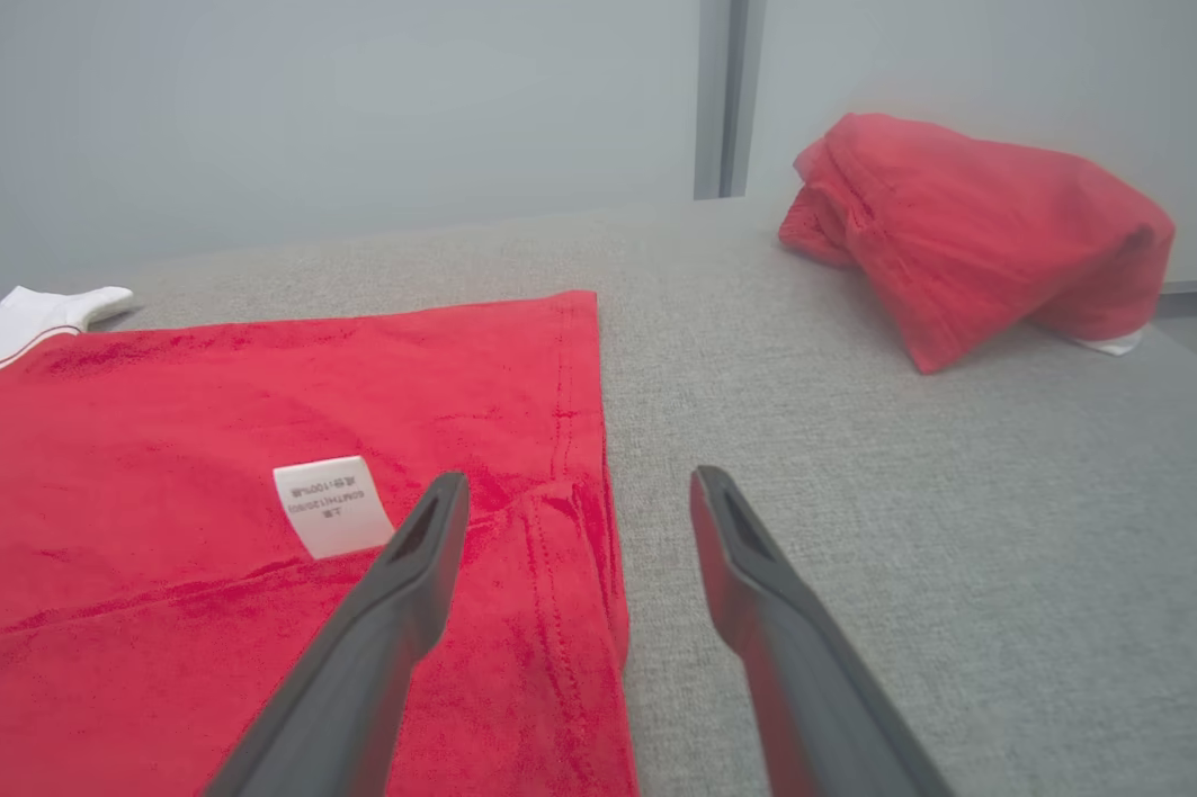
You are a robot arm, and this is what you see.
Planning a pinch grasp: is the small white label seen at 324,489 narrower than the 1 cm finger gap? no
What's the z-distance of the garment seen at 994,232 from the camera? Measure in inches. Relative to the camera, the garment seen at 994,232 sits at a depth of 8.2 in.
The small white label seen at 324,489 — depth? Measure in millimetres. The small white label seen at 324,489 is at a depth of 150 mm.
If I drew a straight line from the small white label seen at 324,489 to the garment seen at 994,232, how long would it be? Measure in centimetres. The 3D distance between the small white label seen at 324,489 and the garment seen at 994,232 comes to 25.4 cm.
